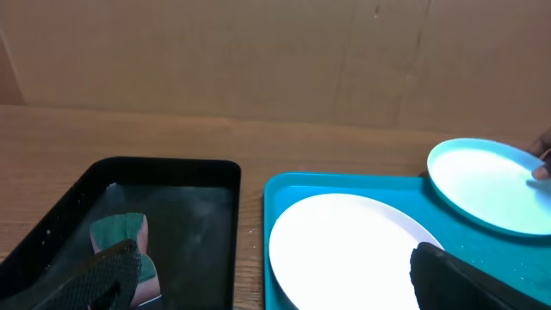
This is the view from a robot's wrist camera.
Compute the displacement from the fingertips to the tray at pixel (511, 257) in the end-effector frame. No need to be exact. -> 27 centimeters to the right, 18 centimeters down and 17 centimeters forward
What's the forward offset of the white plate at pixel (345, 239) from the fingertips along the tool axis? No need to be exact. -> approximately 17 centimeters
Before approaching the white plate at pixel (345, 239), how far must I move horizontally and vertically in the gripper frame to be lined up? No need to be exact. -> 8 centimeters to the right and 16 centimeters down
